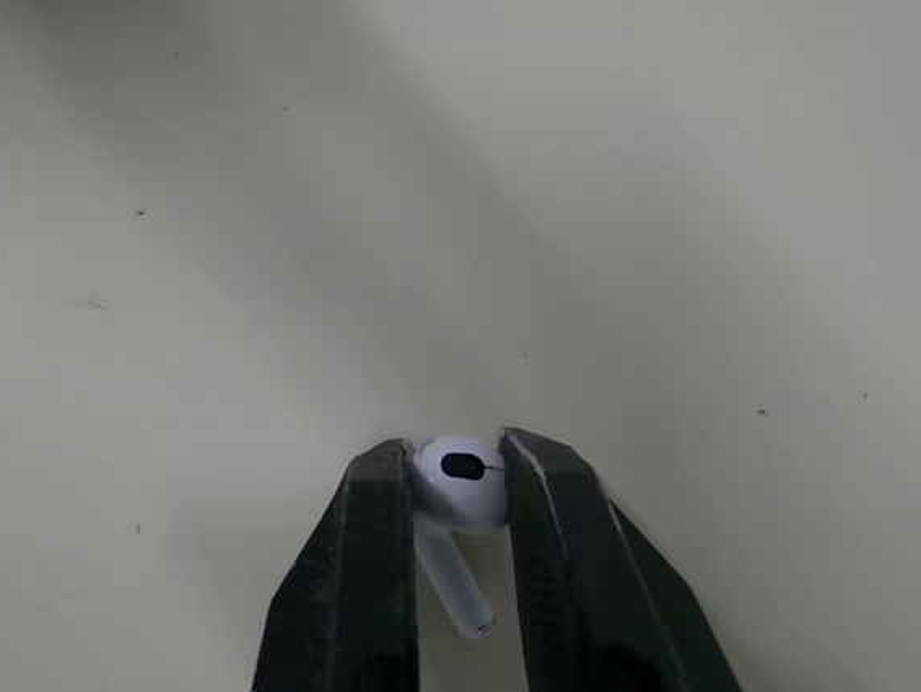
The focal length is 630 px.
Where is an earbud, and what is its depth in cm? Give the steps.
Position in the image: (462, 487)
Endpoints: (453, 437), (471, 636)
Apparent span = sqrt((471 - 453)^2 + (636 - 437)^2) = 200 px
Actual span ≈ 3.1 cm
Depth = focal length * actual span / apparent span = 630 * 3.1 / 200 = 9.8 cm
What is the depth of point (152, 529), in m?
0.12
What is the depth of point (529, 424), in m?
0.11
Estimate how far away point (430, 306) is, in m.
0.12
